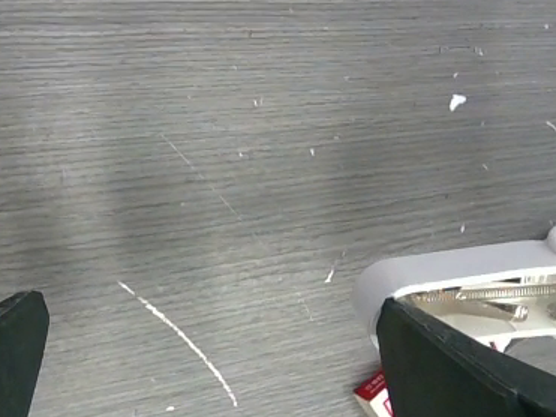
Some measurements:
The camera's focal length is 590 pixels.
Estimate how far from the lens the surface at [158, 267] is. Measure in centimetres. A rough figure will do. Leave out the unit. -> 24
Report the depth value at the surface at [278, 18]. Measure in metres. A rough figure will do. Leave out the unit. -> 0.25
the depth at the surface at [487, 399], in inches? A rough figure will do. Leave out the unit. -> 4
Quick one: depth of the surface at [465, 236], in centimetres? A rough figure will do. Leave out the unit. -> 31
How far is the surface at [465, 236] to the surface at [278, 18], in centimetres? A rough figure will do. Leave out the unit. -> 14
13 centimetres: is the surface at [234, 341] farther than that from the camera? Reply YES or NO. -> YES
